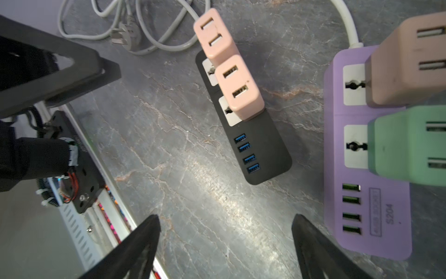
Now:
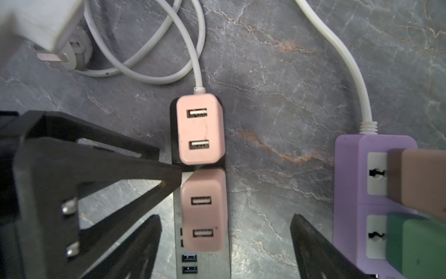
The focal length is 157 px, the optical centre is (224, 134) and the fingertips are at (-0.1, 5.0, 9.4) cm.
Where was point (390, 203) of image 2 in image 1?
[372, 112]
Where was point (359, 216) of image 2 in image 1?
[335, 127]
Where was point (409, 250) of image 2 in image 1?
[379, 143]
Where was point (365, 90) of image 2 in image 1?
[350, 17]
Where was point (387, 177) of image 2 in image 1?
[366, 86]
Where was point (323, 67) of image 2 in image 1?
[309, 10]
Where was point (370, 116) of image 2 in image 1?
[356, 39]
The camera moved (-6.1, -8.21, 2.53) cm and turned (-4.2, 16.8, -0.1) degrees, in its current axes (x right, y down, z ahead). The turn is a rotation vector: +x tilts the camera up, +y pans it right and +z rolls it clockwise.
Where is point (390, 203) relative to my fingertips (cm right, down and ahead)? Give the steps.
In image 1: (372, 112)
Lens distortion: small
With the camera's turn undone = (372, 112) rotated by (4.2, -16.8, 0.1) degrees = (303, 106)
Shift in y = 106 − 203 = -97 px
Pixels from centre = 106 − 134 = -28 px
Depth = (focal length × move down − pixels from centre × move ahead) ÷ shift = (157 × (-8.21) − (-28) × 2.53) ÷ (-97) = (-1288.97 − (-70.84)) ÷ (-97) = -1218.13 ÷ (-97) = 12.6 cm
Right of the camera ≈ 13.3 cm
Down from the camera ≈ 5.2 cm
From the fingertips = (right, down, depth) − fingertips = (13.3, 5.2, 12.6) − (-0.1, 5.0, 9.4) = (13.4, 0.2, 3.2) cm
Would the fingertips close on that exact spot? no
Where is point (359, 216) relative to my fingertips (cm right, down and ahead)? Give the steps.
In image 1: (335, 127)
Lens distortion: small
With the camera's turn undone = (335, 127) rotated by (4.2, -16.8, 0.1) degrees = (277, 117)
Shift in y = 117 − 216 = -99 px
Pixels from centre = 117 − 134 = -17 px
Depth = (focal length × move down − pixels from centre × move ahead) ÷ shift = (157 × (-8.21) − (-17) × 2.53) ÷ (-99) = (-1288.97 − (-43.01)) ÷ (-99) = -1245.96 ÷ (-99) = 12.6 cm
Right of the camera ≈ 10.8 cm
Down from the camera ≈ 6.2 cm
From the fingertips = (right, down, depth) − fingertips = (10.8, 6.2, 12.6) − (-0.1, 5.0, 9.4) = (10.9, 1.2, 3.2) cm
Would the fingertips close on that exact spot? no
